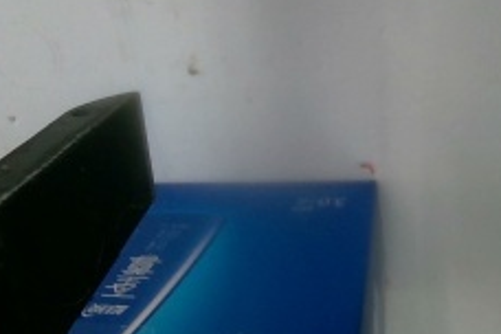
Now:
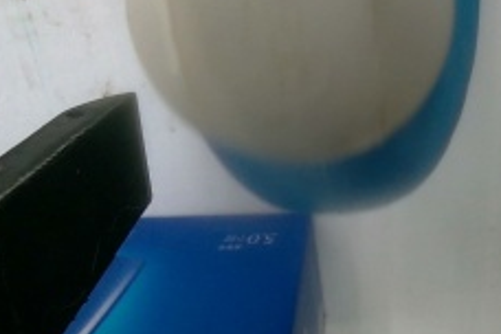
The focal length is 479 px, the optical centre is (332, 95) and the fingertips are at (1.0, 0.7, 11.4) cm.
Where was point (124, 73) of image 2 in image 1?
[206, 48]
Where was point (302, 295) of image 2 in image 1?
[370, 268]
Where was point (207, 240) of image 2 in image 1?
[280, 203]
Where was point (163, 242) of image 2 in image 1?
[238, 205]
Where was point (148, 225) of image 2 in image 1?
[223, 189]
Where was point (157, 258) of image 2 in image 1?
[235, 217]
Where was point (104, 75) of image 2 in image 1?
[189, 49]
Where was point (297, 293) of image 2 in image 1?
[366, 266]
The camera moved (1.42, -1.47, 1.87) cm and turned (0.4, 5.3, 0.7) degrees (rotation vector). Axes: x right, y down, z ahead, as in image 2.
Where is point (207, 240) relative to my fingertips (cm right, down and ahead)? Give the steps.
Same point in image 1: (280, 203)
Lens distortion: small
With the camera's turn undone = (280, 203) rotated by (-0.4, -5.3, -0.7) degrees = (236, 209)
Parallax in y = 209 - 240 = -31 px
Pixels from centre = 209 - 95 = 114 px
Depth = (focal length × move down - pixels from centre × move ahead) / parallax = (479 × (-1.47) - 114 × 1.87) / (-31) = (-704.13 - 213.18) / (-31) = -917.31 / (-31) = 29.6 cm
Right of the camera = (x - centre x) × depth / focal length = (207 - 332) × 29.6 / 479 = -7.7 cm
Down from the camera = (y - centre y) × depth / focal length = (240 - 95) × 29.6 / 479 = 9.0 cm
Offset = (right, down, depth) - fingertips = (-7.7, 9.0, 29.6) - (1.0, 0.7, 11.4) = (-8.7, 8.3, 18.2) cm
Between the fingers? no
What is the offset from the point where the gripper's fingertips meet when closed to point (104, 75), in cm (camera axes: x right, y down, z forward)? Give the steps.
Same point in image 1: (189, 49)
Lens distortion: small
With the camera's turn undone = (189, 49) rotated by (-0.4, -5.3, -0.7) degrees = (139, 53)
Parallax in x = 139 - 104 = 35 px
Pixels from centre = 139 - 332 = -193 px
Depth = (focal length × move right - pixels from centre × move ahead) / parallax = (479 × 1.42 - (-193) × 1.87) / 35 = (680.18 - (-360.91)) / 35 = 1041.09 / 35 = 29.7 cm
Right of the camera = (x - centre x) × depth / focal length = (104 - 332) × 29.7 / 479 = -14.1 cm
Down from the camera = (y - centre y) × depth / focal length = (75 - 95) × 29.7 / 479 = -1.2 cm
Offset = (right, down, depth) - fingertips = (-14.1, -1.2, 29.7) - (1.0, 0.7, 11.4) = (-15.1, -1.9, 18.3) cm
Between the fingers? no
